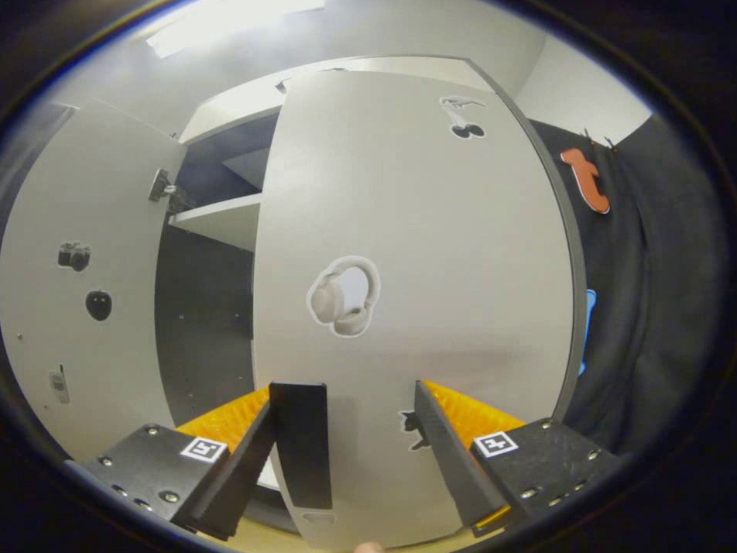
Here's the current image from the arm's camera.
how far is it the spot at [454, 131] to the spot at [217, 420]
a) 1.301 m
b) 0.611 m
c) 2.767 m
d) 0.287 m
d
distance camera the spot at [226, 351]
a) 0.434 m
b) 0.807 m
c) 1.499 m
a
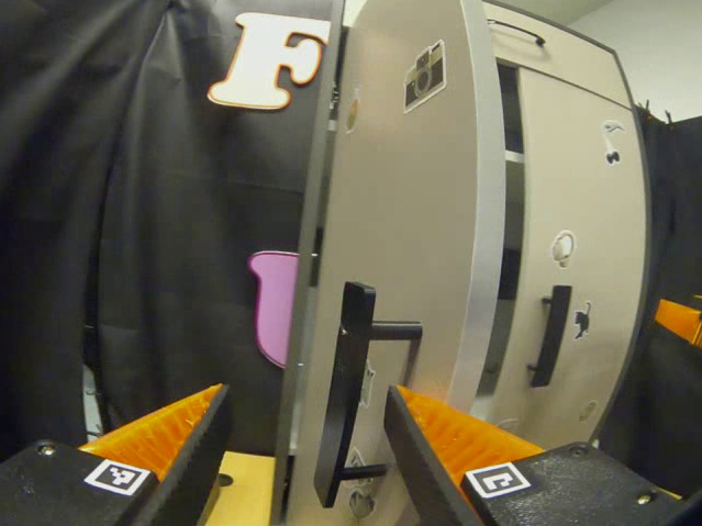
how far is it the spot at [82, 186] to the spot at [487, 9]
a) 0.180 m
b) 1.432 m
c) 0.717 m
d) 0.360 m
c
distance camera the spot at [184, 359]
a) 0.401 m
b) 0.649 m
b
